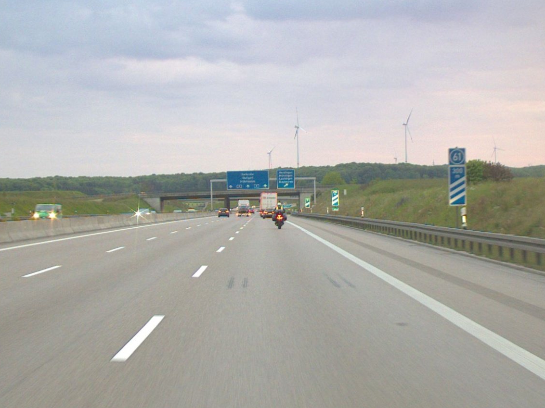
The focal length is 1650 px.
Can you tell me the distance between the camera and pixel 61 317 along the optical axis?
69.2ft

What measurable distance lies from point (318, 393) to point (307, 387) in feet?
1.97

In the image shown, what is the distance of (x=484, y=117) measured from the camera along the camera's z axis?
6212cm

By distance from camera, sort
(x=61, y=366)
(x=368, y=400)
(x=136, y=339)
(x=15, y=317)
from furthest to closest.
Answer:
(x=15, y=317) > (x=136, y=339) > (x=61, y=366) > (x=368, y=400)

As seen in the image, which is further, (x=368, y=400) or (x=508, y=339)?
(x=508, y=339)

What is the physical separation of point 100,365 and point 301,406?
134 inches

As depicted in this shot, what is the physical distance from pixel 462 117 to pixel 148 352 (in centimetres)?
4684

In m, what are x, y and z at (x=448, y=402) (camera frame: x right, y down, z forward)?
(1.31, 1.47, 12.28)

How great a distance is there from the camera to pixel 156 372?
14.4m

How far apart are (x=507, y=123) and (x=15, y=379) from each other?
49656mm

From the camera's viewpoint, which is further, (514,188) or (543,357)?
(514,188)

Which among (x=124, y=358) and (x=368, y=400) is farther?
(x=124, y=358)

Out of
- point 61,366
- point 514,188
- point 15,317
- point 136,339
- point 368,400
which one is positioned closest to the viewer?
point 368,400

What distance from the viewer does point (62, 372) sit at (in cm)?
1443

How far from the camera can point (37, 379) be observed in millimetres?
13750

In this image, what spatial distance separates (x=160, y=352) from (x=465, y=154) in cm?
4691

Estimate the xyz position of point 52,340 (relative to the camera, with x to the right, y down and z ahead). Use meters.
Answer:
(-2.34, 1.45, 17.50)

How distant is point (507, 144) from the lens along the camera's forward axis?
62046 millimetres

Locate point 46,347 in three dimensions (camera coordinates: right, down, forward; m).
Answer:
(-2.31, 1.46, 16.83)

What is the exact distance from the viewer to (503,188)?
74905mm

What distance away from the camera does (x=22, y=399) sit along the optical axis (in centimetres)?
1239

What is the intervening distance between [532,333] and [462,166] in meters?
43.4

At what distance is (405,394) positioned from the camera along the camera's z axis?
12.8 metres
